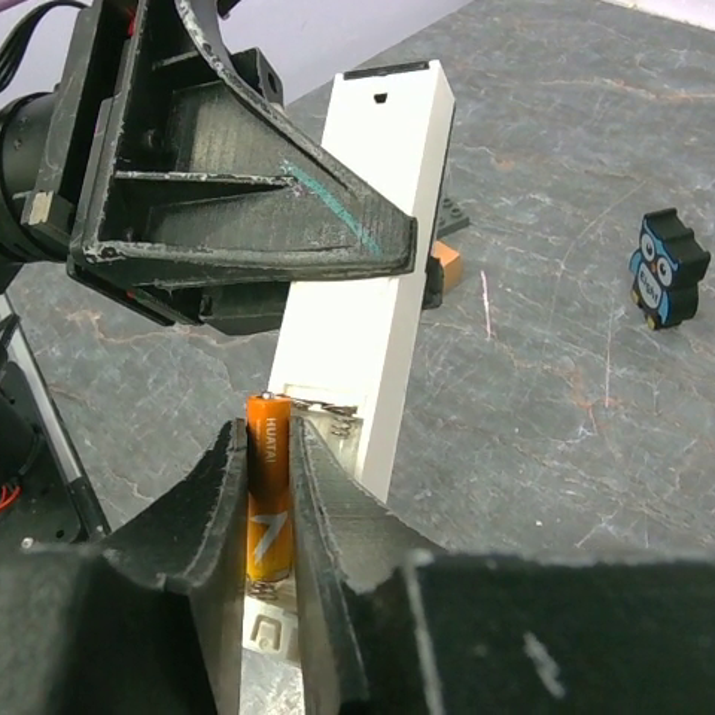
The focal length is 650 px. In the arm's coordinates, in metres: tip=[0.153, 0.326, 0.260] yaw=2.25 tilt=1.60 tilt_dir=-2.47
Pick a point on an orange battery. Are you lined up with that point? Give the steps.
Orange battery: pixel (271, 544)
Going straight down, the gripper lands at: (269, 433)
Offset right in the picture ≈ -0.003 m
Offset up in the picture ≈ -0.021 m
Picture right, in the arm's axes = (cos(yaw), sin(yaw)) = (cos(2.25), sin(2.25)) = (-0.628, 0.778)
Picture up, in the arm's axes = (-sin(yaw), cos(yaw)) = (-0.778, -0.628)
Move = offset right × picture right + offset up × picture up = -0.003 × (-0.628, 0.778) + (-0.021) × (-0.778, -0.628) = (0.018, 0.011) m
New position = tip + move = (0.153, 0.326) + (0.018, 0.011) = (0.171, 0.337) m
Length of the move = √(0.018² + 0.011²) = 0.021 m
Lined up (within 0.02 m)? 0.021 ≥ 0.02, so no
